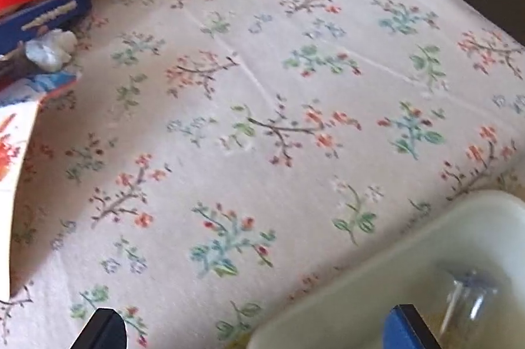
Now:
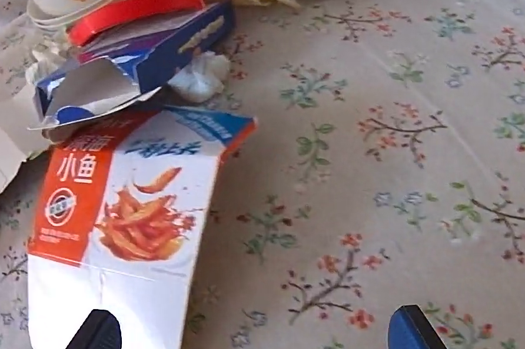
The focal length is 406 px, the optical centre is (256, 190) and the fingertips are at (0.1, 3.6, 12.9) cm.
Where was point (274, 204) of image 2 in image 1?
[92, 140]
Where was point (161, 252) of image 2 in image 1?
out of view
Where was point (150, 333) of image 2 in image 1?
out of view
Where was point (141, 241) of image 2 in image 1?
out of view
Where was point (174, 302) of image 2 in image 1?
[5, 213]
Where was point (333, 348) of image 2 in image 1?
[120, 244]
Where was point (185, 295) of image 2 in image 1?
[11, 206]
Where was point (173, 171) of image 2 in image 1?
[10, 116]
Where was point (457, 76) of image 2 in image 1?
[259, 23]
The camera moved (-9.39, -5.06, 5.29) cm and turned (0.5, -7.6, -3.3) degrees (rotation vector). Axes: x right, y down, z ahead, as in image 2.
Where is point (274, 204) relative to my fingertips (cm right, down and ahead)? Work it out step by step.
Match in image 1: (92, 140)
Lens distortion: too large to triangulate
Depth by eye ~ 25.0 cm
Right of the camera = (x - centre x) * depth / focal length = (274 - 256) * 25.0 / 406 = 1.1 cm
Down from the camera = (y - centre y) * depth / focal length = (204 - 190) * 25.0 / 406 = 0.9 cm
From the fingertips = (right, down, depth) - fingertips = (1.1, 0.9, 25.0) - (0.1, 3.6, 12.9) = (1.0, -2.7, 12.1) cm
Between the fingers? no
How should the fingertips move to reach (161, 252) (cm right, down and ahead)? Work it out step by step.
Match in image 1: out of view, so can't triangulate
Depth by eye ~ 20.8 cm
Right of the camera = (x - centre x) * depth / focal length = (161 - 256) * 20.8 / 406 = -4.9 cm
Down from the camera = (y - centre y) * depth / focal length = (252 - 190) * 20.8 / 406 = 3.2 cm
From the fingertips = (right, down, depth) - fingertips = (-4.9, 3.2, 20.8) - (0.1, 3.6, 12.9) = (-5.0, -0.4, 7.9) cm
Between the fingers? no
